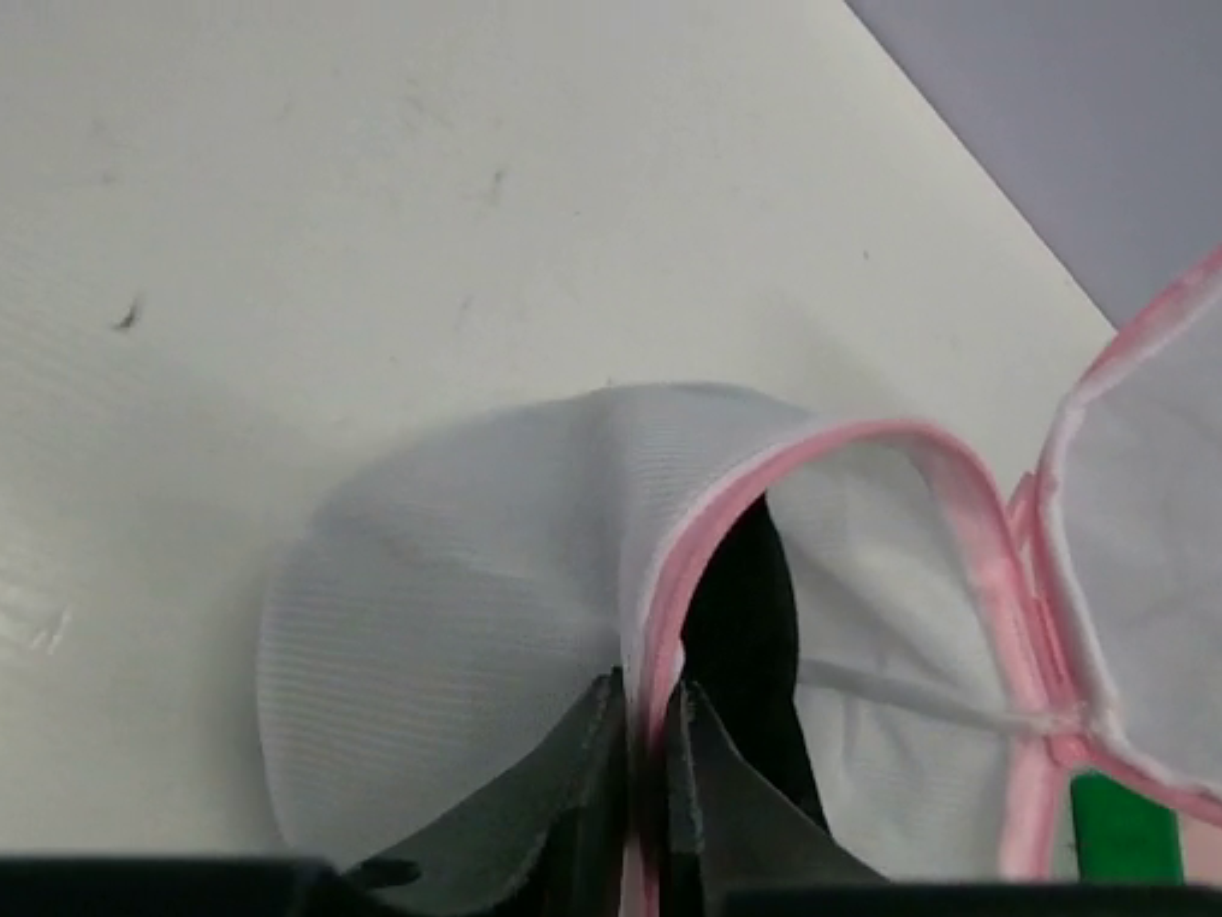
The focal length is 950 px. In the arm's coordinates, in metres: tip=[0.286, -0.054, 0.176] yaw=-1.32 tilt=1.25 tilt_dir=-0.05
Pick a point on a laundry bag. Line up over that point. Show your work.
Laundry bag: at (1203, 612)
Spot straight below the gripper: (280, 749)
Offset right in the picture ≈ 0.143 m
Offset up in the picture ≈ 0.030 m
Picture right, in the arm's axes = (cos(yaw), sin(yaw)) = (cos(-1.32), sin(-1.32)) = (0.248, -0.969)
Picture up, in the arm's axes = (-sin(yaw), cos(yaw)) = (0.969, 0.248)
Move = offset right × picture right + offset up × picture up = 0.143 × (0.248, -0.969) + 0.030 × (0.969, 0.248) = (0.065, -0.131) m
Goal = tip + move = (0.286, -0.054) + (0.065, -0.131) = (0.351, -0.185) m
Distance to move = √(0.065² + (-0.131)²) = 0.146 m
Lined up before the move (within 0.02 m)? 0.146 ≥ 0.02, so no
